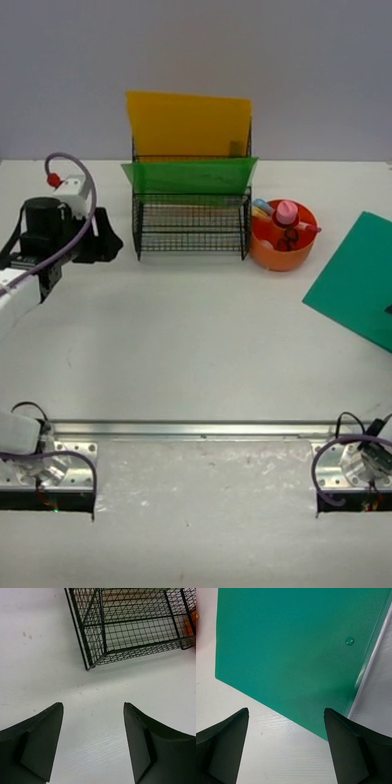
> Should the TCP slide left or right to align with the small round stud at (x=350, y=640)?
Aligning the TCP with the small round stud at (x=350, y=640) requires a shift to the right.
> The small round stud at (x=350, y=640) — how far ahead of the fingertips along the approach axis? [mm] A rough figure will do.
The fingertips would come level with the small round stud at (x=350, y=640) after a forward move of 56 millimeters.
